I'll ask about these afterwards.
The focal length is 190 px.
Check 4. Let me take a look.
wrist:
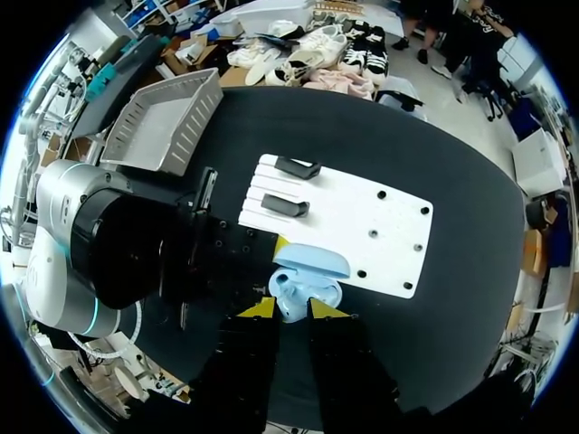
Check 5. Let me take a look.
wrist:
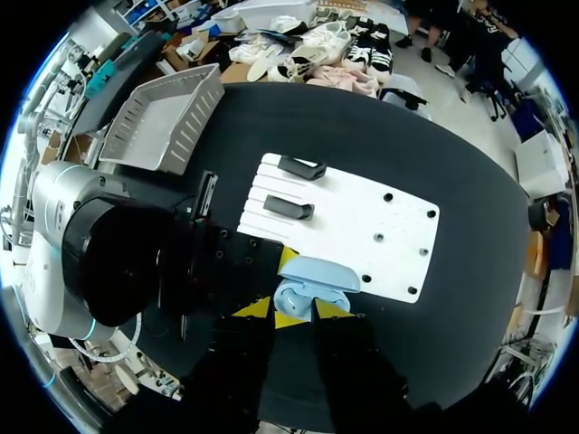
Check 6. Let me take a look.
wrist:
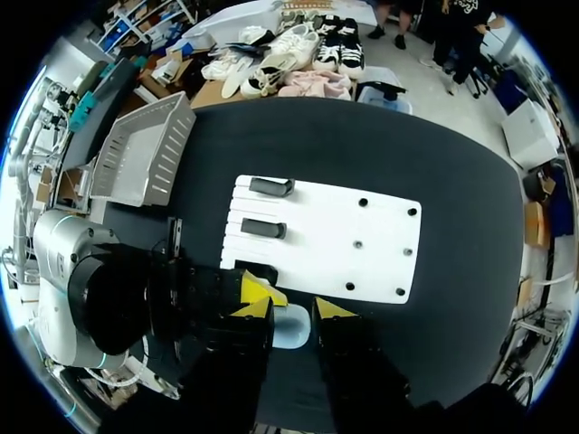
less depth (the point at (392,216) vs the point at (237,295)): point at (237,295)
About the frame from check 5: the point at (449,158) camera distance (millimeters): 253
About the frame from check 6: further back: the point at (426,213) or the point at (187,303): point at (426,213)
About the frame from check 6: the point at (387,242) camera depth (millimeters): 254
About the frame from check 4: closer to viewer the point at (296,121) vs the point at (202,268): point at (202,268)
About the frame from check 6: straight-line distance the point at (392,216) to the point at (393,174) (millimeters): 72
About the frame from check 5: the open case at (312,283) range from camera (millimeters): 112
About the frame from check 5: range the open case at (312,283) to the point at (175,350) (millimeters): 389
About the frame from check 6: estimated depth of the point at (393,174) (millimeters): 268
